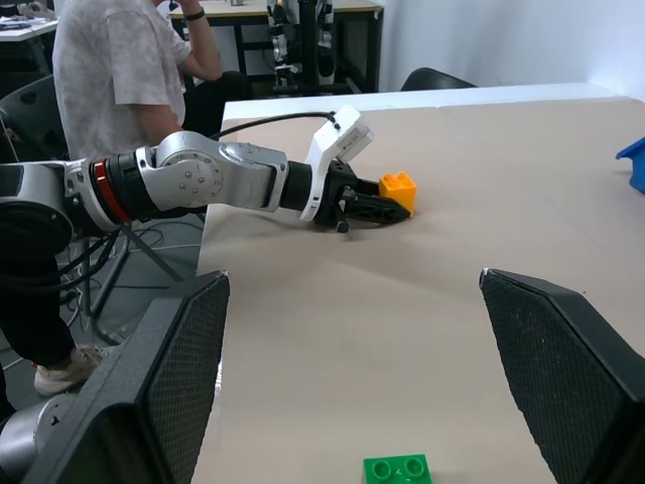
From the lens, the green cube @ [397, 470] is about 19.0 cm away.
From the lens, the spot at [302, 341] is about 29.9 cm away.
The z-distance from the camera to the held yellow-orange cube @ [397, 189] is 40.9 cm.
